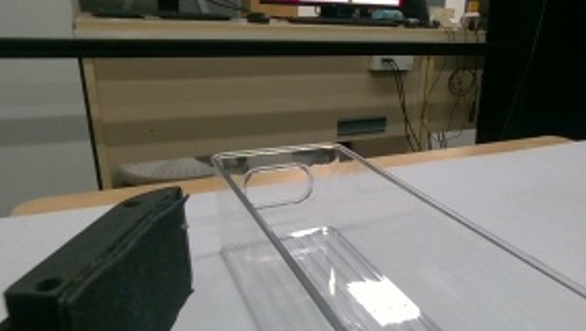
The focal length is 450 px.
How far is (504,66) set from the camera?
58.79 inches

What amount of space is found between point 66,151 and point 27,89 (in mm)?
190

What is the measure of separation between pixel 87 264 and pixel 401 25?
1828 millimetres

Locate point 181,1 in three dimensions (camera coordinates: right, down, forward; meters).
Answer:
(-0.441, -0.666, 1.878)

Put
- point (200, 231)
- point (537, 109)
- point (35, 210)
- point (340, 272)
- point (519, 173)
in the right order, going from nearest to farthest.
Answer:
point (340, 272), point (200, 231), point (35, 210), point (519, 173), point (537, 109)

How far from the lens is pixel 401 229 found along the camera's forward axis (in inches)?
10.50

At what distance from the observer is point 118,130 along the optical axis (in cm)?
141.3

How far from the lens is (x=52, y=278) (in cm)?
6.2

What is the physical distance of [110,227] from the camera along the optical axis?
0.08 meters

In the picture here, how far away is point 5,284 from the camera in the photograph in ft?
1.01

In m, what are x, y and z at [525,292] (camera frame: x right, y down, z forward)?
(0.101, 0.056, 0.181)

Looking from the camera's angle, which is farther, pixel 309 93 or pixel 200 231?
pixel 309 93

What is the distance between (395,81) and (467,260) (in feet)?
5.10

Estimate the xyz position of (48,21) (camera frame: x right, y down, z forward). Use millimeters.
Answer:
(-625, -371, 1233)

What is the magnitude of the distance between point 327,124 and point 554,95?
816mm

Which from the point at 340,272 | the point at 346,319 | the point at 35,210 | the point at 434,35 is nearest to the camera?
the point at 346,319

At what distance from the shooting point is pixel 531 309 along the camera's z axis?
17.9 cm

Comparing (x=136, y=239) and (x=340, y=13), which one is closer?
(x=136, y=239)

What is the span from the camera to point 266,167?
317mm

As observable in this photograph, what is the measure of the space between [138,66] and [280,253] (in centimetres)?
129.9

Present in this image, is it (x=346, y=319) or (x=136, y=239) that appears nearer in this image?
(x=136, y=239)

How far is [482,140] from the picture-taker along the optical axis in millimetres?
1613

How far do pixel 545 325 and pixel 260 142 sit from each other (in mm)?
1442
